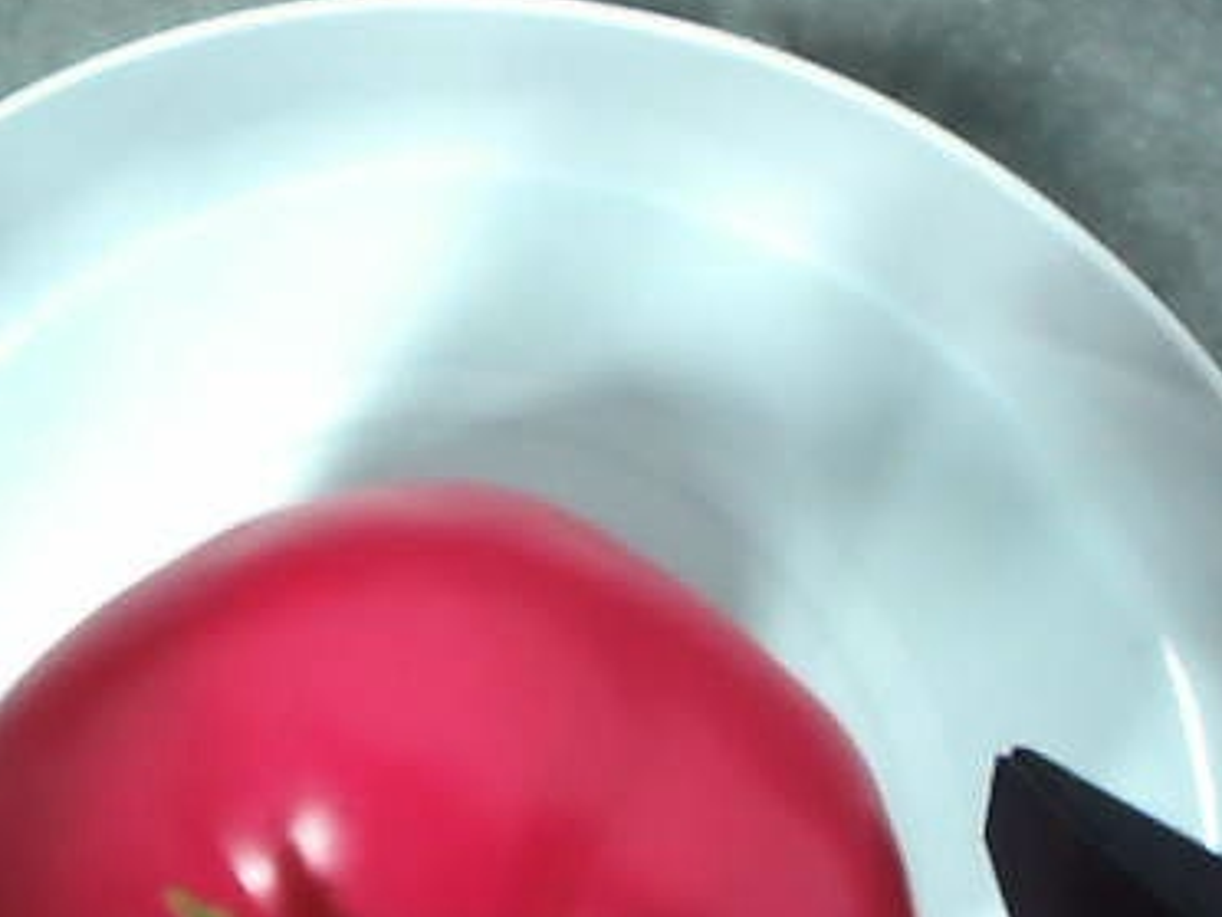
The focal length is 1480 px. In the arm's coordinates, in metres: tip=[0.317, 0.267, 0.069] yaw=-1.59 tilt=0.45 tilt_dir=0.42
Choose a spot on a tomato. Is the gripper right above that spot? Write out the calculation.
Tomato: pixel (464, 764)
Spot straight below the gripper: (455, 801)
Gap right in the image ≈ 0.006 m
Gap up in the image ≈ 0.008 m
Image right, in the arm's axes = (cos(yaw), sin(yaw)) = (cos(-1.59), sin(-1.59)) = (-0.019, -1.000)
Image up, in the arm's axes = (-sin(yaw), cos(yaw)) = (1.000, -0.019)
Move = gap right * image right + gap up * image up = 0.006 * (-0.019, -1.000) + 0.008 * (1.000, -0.019) = (0.008, -0.006) m
Target = tip + move = (0.317, 0.267) + (0.008, -0.006) = (0.325, 0.261) m
Distance to move = sqrt(0.008^2 + (-0.006)^2) = 0.010 m
Lined up (within 0.02 m)? 0.010 < 0.02, so yes
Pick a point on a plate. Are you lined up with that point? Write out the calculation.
Plate: pixel (609, 261)
Spot straight below the gripper: (455, 801)
Gap right in the image ≈ 0.009 m
Gap up in the image ≈ 0.050 m
Image right, in the arm's axes = (cos(yaw), sin(yaw)) = (cos(-1.59), sin(-1.59)) = (-0.019, -1.000)
Image up, in the arm's axes = (-sin(yaw), cos(yaw)) = (1.000, -0.019)
Move = gap right * image right + gap up * image up = 0.009 * (-0.019, -1.000) + 0.050 * (1.000, -0.019) = (0.050, -0.010) m
Target = tip + move = (0.317, 0.267) + (0.050, -0.010) = (0.367, 0.257) m
Distance to move = sqrt(0.050^2 + (-0.010)^2) = 0.051 m
Lined up (within 0.02 m)? 0.051 >= 0.02, so no
